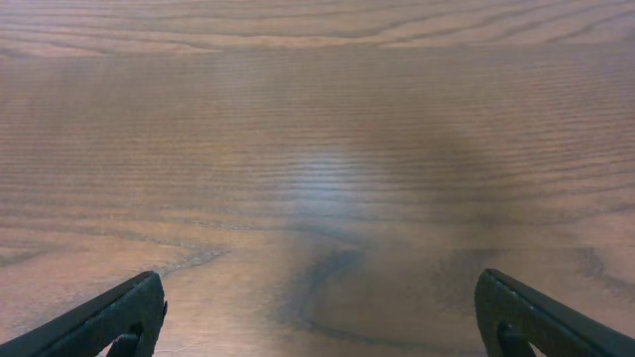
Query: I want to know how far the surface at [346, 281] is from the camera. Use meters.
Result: ~0.183 meters
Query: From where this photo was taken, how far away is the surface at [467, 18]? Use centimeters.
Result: ~29.5 centimeters
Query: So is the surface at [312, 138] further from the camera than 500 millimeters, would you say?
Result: no
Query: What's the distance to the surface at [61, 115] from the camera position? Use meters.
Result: ~0.253 meters
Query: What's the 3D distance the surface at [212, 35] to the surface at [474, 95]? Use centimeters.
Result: ~23.3 centimeters
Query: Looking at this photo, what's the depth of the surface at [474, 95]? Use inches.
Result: ~9.8 inches
